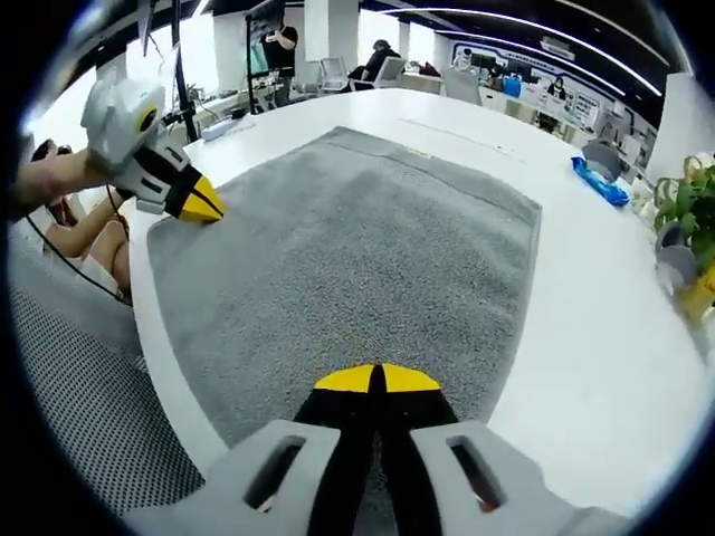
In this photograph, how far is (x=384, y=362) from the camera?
4.78 inches

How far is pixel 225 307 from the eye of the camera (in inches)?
5.59

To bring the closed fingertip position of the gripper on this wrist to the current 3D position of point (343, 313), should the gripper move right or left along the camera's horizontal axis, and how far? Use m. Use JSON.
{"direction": "left", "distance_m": 0.028}

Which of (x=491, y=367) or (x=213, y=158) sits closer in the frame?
(x=491, y=367)

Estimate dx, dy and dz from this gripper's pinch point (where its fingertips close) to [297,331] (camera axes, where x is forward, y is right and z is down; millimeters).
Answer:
(6, -55, -12)

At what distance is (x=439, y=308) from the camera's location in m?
0.144

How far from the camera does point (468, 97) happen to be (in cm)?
108.2

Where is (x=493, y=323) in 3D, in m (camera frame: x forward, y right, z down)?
(0.135, 0.080, 0.042)

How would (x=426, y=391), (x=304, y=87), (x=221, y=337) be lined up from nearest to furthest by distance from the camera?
(x=426, y=391) < (x=221, y=337) < (x=304, y=87)

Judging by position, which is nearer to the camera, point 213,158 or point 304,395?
point 304,395

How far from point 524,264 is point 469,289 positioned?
0.066 meters

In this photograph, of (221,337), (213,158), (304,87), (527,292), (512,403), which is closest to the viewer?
(512,403)

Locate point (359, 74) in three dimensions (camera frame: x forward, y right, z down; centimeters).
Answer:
(218.4, -12.8, -222.1)

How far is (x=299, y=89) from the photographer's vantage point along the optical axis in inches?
106.84

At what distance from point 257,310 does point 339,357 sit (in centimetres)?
6.4

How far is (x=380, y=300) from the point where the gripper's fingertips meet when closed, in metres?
0.036

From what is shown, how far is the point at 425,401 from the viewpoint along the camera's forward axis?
2.81 inches

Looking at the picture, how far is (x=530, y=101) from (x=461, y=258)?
3320 mm

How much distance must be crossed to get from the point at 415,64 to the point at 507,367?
6210 millimetres

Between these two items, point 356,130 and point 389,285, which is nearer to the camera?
point 389,285

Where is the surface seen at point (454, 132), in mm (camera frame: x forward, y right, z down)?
(413, 173, -262)

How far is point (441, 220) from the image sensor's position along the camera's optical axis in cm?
20.3

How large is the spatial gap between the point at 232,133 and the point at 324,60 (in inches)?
119.30

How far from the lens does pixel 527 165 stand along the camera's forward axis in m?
0.334

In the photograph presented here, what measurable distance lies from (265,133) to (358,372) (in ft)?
1.672

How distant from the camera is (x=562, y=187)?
293 millimetres

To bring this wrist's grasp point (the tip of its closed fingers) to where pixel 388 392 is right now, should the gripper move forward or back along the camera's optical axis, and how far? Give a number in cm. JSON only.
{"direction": "back", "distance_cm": 4.9}
